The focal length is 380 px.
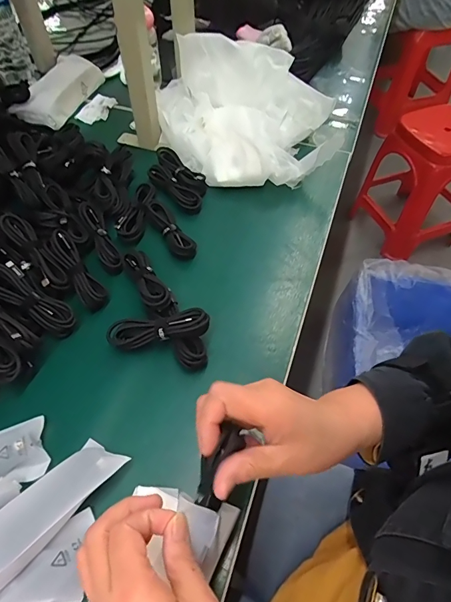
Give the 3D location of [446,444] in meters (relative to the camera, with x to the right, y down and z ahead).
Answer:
(0.201, 0.130, 0.346)

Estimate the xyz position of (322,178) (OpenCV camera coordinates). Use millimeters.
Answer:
(154, -196, 608)

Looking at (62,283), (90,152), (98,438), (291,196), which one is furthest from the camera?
(291,196)

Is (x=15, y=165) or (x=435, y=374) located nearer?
(x=435, y=374)

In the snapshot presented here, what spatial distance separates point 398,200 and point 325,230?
1.39 m

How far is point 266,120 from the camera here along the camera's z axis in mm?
588

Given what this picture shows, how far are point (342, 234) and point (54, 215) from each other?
145.3 cm

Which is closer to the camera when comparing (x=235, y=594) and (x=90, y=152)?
(x=235, y=594)

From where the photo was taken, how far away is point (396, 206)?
1.76 m

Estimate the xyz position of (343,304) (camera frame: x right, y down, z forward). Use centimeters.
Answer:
(35.2, 1.1, 113.7)

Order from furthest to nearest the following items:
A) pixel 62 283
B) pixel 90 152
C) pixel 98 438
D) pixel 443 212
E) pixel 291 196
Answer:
pixel 443 212 > pixel 291 196 > pixel 90 152 > pixel 62 283 > pixel 98 438

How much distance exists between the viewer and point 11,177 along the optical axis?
0.51 metres

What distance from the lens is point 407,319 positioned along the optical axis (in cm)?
126.4

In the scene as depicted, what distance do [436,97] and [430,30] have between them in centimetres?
55.2

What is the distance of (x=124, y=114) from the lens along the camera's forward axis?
708 mm

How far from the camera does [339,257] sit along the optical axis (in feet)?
5.71

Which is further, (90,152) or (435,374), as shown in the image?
(90,152)

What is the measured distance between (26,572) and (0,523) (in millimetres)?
42

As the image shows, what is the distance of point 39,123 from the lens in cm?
66.2

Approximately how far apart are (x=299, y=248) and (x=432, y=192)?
101.9 cm

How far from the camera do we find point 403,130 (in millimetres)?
1222

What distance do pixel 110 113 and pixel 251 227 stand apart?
1.282ft

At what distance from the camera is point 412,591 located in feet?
0.63
